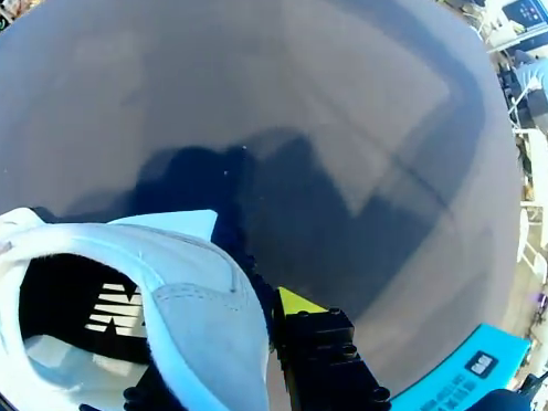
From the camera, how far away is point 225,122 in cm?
15.9

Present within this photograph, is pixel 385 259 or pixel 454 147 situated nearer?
pixel 385 259

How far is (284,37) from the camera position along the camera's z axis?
167 mm

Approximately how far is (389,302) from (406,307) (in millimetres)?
33

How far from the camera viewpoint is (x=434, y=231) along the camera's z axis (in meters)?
0.216

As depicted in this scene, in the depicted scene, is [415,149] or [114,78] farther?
[415,149]

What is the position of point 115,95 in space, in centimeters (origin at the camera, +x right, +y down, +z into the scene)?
(-12.2, -8.5, 13.6)

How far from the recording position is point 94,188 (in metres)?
0.135

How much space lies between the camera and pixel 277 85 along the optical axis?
0.549 feet

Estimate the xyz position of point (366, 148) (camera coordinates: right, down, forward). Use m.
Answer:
(0.081, -0.049, 0.188)

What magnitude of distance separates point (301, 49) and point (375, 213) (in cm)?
15.9

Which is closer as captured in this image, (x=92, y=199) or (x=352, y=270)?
(x=92, y=199)

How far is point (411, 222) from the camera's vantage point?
0.205 meters

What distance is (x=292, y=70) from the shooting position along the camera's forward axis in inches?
6.69

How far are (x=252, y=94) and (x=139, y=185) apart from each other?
0.351ft

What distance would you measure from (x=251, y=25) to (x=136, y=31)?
0.103m

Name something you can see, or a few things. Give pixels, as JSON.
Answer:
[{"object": "black insole", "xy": [111, 311]}]

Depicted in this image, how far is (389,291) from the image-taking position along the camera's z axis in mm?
201
